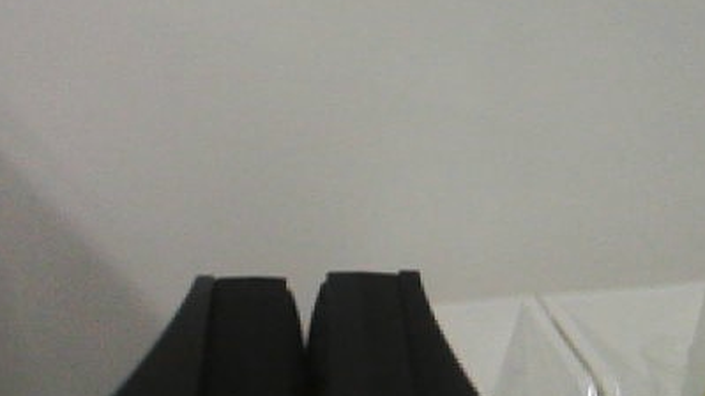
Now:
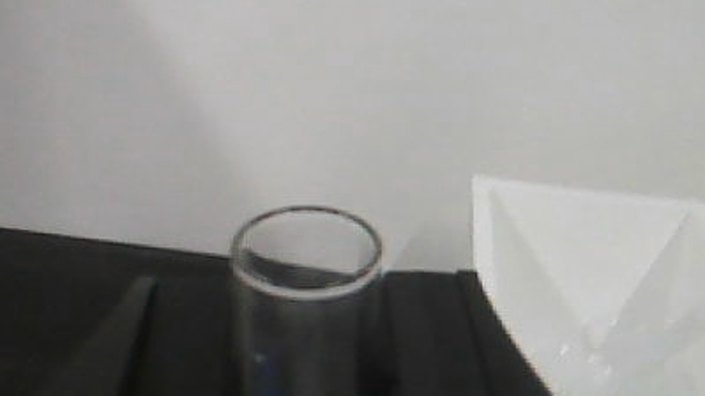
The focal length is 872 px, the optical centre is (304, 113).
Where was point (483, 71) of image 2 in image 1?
[357, 228]
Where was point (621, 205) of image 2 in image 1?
[475, 307]
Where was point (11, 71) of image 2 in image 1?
out of view
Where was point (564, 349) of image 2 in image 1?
out of view
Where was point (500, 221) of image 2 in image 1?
hidden
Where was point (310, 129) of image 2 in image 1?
hidden
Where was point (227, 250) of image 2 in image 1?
out of view
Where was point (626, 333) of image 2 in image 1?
out of view
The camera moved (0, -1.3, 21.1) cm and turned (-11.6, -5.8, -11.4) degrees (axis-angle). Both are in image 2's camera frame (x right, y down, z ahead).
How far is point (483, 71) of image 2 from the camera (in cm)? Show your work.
In image 1: (357, 228)
Lens distortion: small
Without the rotation = (357, 228) rotated by (11.6, 5.8, 11.4) degrees = (439, 69)
Shift in x = 439 - 483 = -44 px
Pixels from centre = 439 - 304 = 135 px
Depth = (focal length × move right - pixels from centre × move ahead) / shift = (872 × 0 - 135 × 21.1) / (-44) = (0 - 2848.5) / (-44) = -2848.5 / (-44) = 64.7 cm
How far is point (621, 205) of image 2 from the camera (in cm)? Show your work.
In image 1: (475, 307)
Lens distortion: small
Without the rotation = (475, 307) rotated by (11.6, 5.8, 11.4) degrees = (538, 169)
Shift in x = 538 - 621 = -83 px
Pixels from centre = 538 - 304 = 234 px
Depth = (focal length × move right - pixels from centre × move ahead) / shift = (872 × 0 - 234 × 21.1) / (-83) = (0 - 4937.4) / (-83) = -4937.4 / (-83) = 59.5 cm
